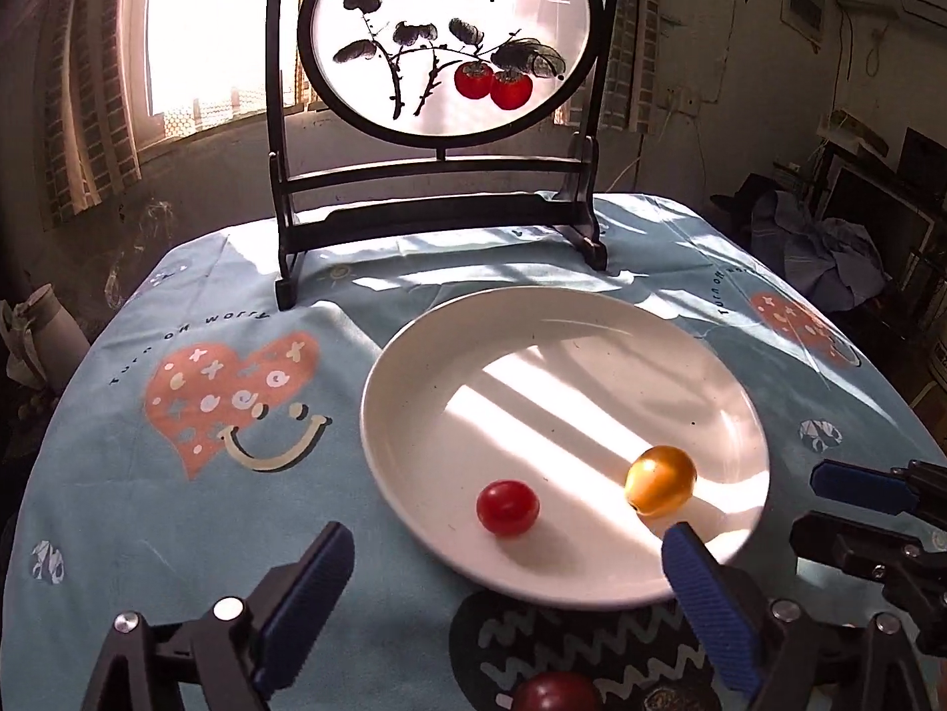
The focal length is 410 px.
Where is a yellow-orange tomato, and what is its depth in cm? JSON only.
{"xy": [660, 480], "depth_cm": 20.2}
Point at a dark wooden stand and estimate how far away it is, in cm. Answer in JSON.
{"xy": [440, 208], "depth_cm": 41.3}
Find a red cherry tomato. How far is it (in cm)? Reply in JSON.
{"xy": [508, 507], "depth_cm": 19.3}
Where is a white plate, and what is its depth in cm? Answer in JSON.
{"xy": [440, 522], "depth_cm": 19.5}
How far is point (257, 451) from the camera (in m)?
0.23
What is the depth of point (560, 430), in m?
0.26
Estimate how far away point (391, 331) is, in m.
0.32
